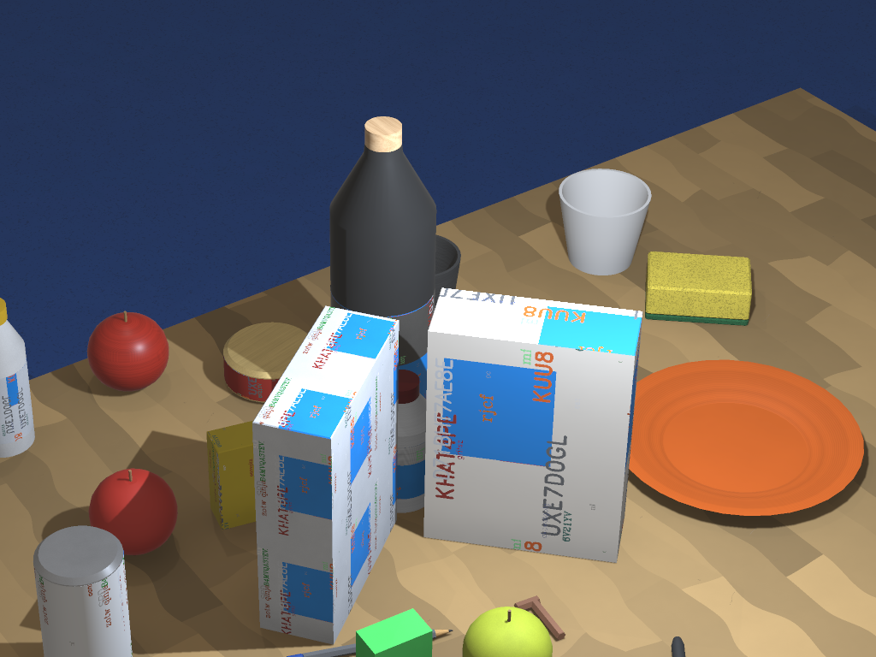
What's the distance to the cup at (603, 218) from the camera position? Use feet. Digits only. 6.8
Along the viewing direction, how far away is the sponge at (698, 288)? Use feet. Digits only. 6.7
depth from camera for the plate at (742, 438)
Use feet. Digits only. 6.3
the depth at pixel (138, 512)? Use feet. Digits only. 5.7
